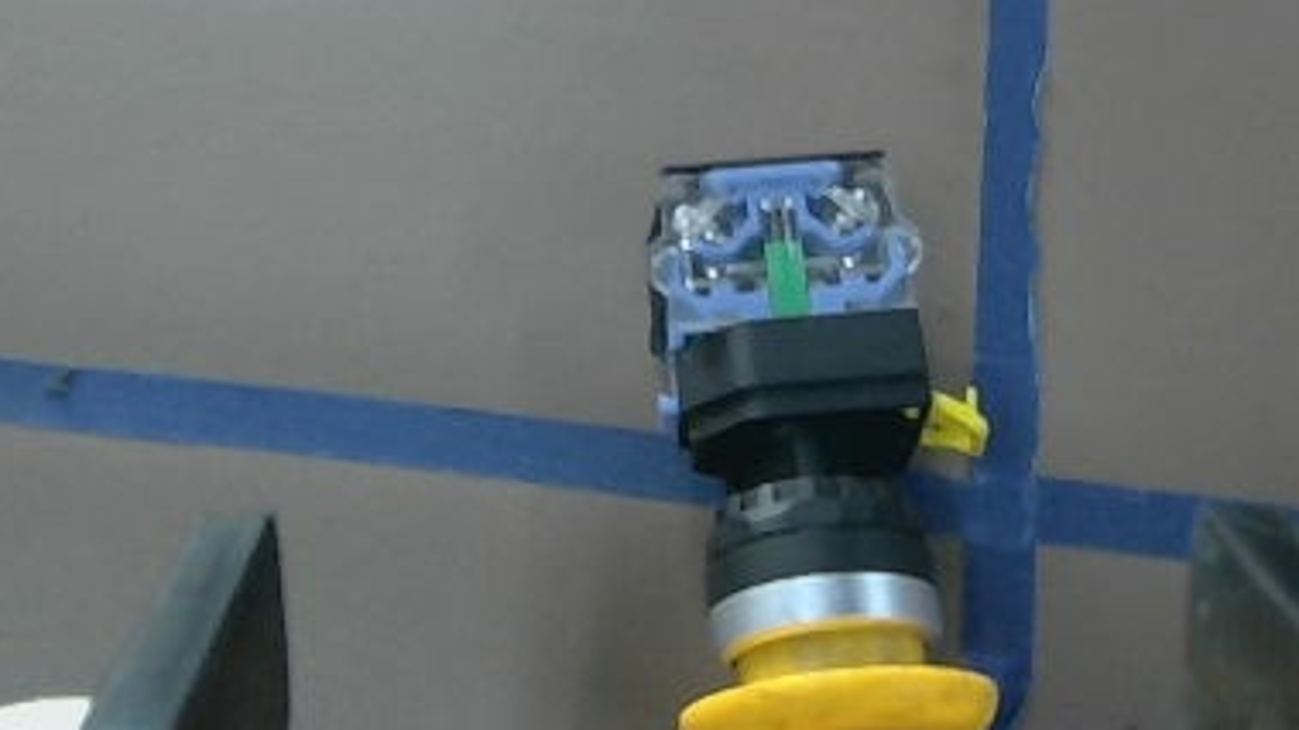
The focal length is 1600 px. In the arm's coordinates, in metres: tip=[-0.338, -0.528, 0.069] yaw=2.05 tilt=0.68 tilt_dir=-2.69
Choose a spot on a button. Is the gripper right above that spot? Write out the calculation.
Button: at (803, 457)
Going straight down, the gripper lands at: (712, 653)
Offset right in the image ≈ 0.012 m
Offset up in the image ≈ 0.024 m
Image right, in the arm's axes = (cos(yaw), sin(yaw)) = (cos(2.05), sin(2.05)) = (-0.461, 0.887)
Image up, in the arm's axes = (-sin(yaw), cos(yaw)) = (-0.887, -0.461)
Move = offset right × image right + offset up × image up = 0.012 × (-0.461, 0.887) + 0.024 × (-0.887, -0.461) = (-0.027, 0.000) m
New position = tip + move = (-0.338, -0.528) + (-0.027, 0.000) = (-0.365, -0.528) m
Distance to move = √((-0.027)² + 0.000²) = 0.027 m
Lined up (within 0.02 m)? 0.027 ≥ 0.02, so no
